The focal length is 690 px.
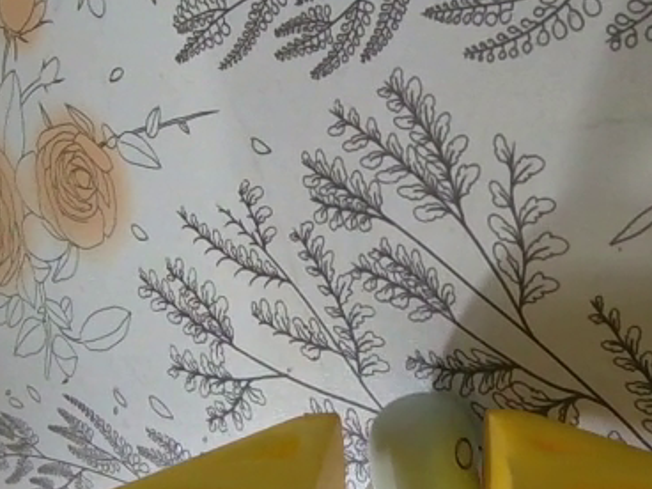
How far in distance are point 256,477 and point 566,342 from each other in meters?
0.042

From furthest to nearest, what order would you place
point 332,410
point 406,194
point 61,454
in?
point 61,454
point 332,410
point 406,194

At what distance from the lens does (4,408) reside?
19.1cm

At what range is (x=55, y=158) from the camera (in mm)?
148

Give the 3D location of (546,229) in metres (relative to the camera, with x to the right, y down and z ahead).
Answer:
(0.028, -0.002, 0.086)

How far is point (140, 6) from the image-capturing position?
12.1 cm

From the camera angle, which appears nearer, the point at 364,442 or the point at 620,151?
the point at 620,151

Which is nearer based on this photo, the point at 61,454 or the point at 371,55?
the point at 371,55

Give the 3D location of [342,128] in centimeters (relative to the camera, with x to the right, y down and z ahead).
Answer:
(0.3, -1.7, 10.2)

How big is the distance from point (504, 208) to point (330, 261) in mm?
32

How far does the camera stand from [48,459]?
0.601 feet

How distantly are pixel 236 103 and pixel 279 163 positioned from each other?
0.041 feet

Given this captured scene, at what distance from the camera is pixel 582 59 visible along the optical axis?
7.8 centimetres

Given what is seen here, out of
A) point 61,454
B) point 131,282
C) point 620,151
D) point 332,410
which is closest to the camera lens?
point 620,151

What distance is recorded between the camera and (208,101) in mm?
117

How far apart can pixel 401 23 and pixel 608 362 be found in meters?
0.052

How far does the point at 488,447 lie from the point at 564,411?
0.012 m

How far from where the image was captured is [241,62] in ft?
0.362

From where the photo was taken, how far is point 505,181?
8.8 cm

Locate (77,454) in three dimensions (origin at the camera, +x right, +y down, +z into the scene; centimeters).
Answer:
(-5.8, 4.9, 17.4)

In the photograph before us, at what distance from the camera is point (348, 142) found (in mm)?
102

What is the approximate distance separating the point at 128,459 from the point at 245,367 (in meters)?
0.050

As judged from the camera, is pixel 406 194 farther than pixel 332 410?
No
